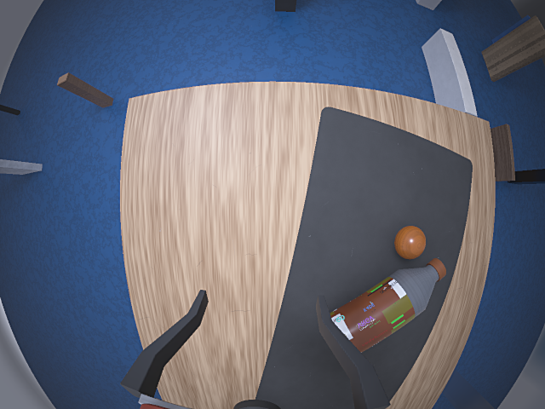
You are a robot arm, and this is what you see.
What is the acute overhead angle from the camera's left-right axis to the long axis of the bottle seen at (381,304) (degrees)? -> approx. 30°
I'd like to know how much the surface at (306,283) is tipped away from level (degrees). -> approx. 0°
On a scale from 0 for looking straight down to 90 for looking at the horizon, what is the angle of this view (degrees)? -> approx. 2°
